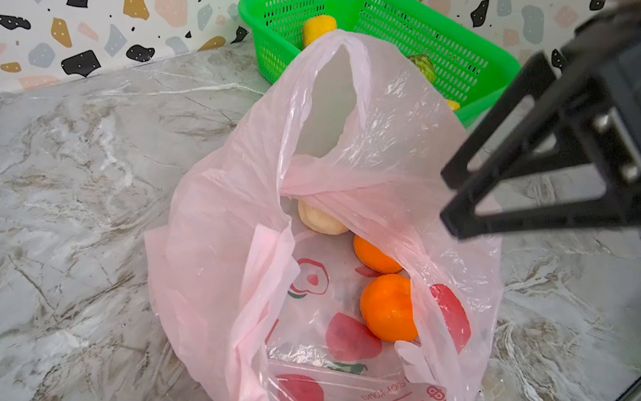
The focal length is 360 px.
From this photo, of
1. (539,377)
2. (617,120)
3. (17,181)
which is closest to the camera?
(617,120)

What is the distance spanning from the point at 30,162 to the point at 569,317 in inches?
25.98

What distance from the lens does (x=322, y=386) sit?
0.323 meters

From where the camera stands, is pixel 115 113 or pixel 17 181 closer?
pixel 17 181

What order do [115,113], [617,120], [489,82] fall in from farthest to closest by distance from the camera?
[489,82] → [115,113] → [617,120]

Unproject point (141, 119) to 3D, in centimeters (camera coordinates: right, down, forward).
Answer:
(-26.5, -11.0, 51.8)

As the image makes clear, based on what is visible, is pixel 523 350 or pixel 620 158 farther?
pixel 523 350

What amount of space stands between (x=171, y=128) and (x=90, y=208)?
0.545ft

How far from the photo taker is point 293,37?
0.682 meters

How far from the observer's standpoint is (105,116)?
1.669 ft

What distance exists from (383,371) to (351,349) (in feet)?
0.111

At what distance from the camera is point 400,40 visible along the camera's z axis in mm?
675

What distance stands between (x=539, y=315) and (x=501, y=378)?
9.6 cm

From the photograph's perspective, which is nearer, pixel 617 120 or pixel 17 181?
pixel 617 120

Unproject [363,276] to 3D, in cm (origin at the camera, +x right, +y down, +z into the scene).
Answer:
(4.5, 8.2, 41.2)

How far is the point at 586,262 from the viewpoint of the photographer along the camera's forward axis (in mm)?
490

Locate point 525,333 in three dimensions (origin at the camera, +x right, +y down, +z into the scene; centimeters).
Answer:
(20.8, 13.2, 40.7)

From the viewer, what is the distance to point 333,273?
40.7 cm

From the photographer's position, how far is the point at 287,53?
51.6 centimetres

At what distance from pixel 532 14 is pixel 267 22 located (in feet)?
1.469

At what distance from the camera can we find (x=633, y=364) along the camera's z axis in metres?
0.410

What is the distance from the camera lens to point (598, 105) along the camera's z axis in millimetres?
154

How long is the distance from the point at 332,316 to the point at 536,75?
0.245 metres
